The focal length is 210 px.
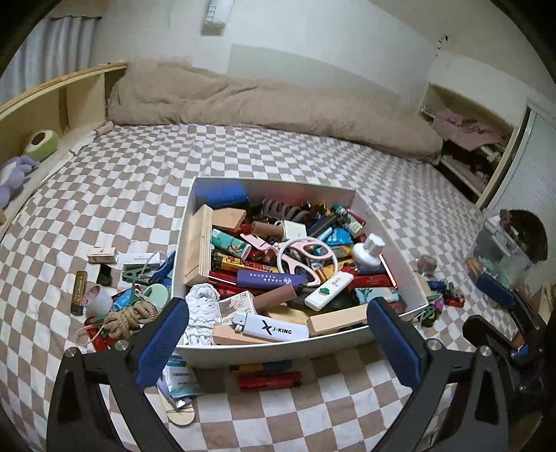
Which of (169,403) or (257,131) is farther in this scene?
(257,131)

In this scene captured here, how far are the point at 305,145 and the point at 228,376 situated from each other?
83.5 centimetres

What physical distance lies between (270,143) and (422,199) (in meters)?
0.655

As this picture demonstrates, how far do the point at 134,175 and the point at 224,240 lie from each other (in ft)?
1.308

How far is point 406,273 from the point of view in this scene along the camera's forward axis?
27.4 cm

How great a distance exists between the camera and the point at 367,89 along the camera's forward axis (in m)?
1.058

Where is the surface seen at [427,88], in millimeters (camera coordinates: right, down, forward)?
(1176, -1158, 1022)

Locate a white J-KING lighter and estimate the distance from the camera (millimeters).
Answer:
(274, 330), 194 millimeters

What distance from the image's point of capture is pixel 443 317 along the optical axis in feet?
1.100

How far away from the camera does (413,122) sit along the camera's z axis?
103.1 centimetres

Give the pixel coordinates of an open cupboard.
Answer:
(469, 145)

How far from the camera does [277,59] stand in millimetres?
881

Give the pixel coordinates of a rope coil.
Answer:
(130, 318)

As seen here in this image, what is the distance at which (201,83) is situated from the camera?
73.5 centimetres

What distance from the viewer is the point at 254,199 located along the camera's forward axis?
0.365m

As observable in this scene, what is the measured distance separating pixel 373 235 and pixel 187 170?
48.5 cm

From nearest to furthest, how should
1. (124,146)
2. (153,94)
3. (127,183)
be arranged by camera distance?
(127,183) < (124,146) < (153,94)

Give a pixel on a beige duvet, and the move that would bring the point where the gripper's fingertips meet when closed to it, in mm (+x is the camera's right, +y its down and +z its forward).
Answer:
[264, 103], offset (-51, -654, 713)

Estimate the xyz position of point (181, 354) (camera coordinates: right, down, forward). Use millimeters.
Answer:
(-87, 107, 163)

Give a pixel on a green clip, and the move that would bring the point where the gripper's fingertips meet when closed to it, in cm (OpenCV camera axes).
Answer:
(133, 276), offset (-22.4, 2.6, 14.9)

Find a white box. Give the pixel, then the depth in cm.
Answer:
(264, 347), 16.8 cm

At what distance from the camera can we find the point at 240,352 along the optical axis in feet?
0.558

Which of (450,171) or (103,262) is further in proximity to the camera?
(450,171)
